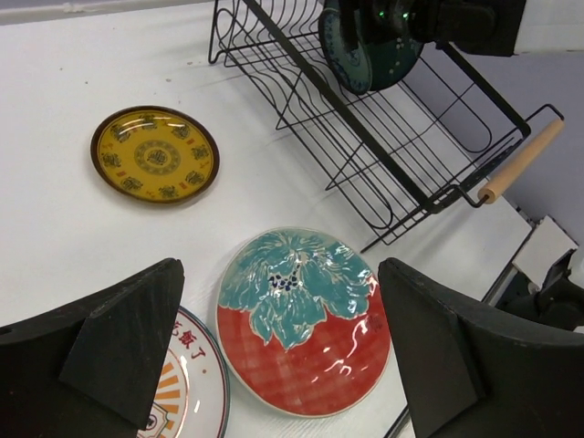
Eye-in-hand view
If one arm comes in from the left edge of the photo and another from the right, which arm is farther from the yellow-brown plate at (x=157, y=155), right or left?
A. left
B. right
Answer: B. right
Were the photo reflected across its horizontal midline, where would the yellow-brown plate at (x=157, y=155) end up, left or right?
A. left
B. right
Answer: A. left
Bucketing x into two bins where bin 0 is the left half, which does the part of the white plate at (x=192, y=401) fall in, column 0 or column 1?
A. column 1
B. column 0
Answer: B. column 0
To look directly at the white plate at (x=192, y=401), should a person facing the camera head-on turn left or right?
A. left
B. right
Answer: B. right
